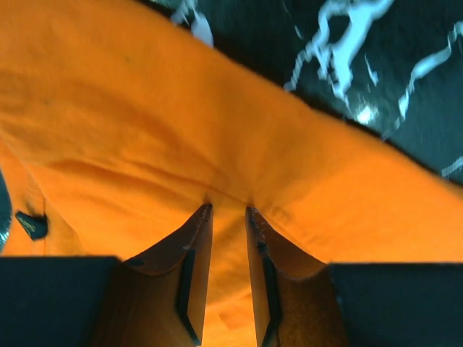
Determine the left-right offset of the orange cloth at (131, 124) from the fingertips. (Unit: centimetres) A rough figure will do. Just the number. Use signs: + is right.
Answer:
-4
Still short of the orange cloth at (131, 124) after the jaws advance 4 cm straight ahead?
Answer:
no
